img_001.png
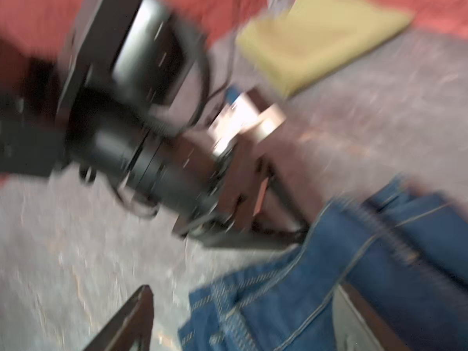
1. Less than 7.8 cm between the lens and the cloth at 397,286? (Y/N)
N
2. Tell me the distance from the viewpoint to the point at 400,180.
26.8 cm
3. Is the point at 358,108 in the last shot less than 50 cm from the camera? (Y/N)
Y
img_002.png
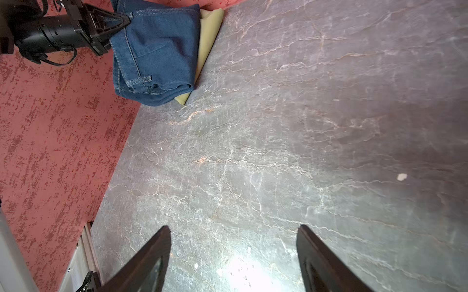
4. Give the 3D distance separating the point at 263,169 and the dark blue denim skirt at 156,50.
36.2 cm
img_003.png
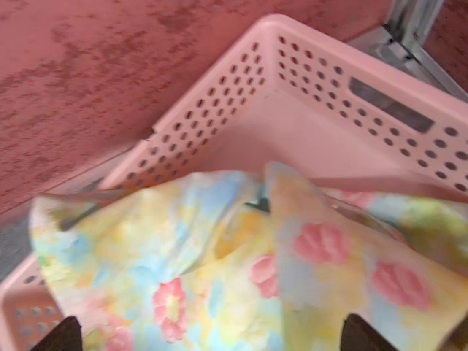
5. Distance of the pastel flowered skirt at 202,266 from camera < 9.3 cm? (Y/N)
N
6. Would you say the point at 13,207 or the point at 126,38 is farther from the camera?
the point at 13,207
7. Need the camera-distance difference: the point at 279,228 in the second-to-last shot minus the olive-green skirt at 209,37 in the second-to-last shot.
-18.9 cm
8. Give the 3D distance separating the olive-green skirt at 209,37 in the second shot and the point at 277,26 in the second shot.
17.3 cm
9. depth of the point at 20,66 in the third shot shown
21.9 cm
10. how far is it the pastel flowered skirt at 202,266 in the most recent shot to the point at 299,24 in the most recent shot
21.0 cm
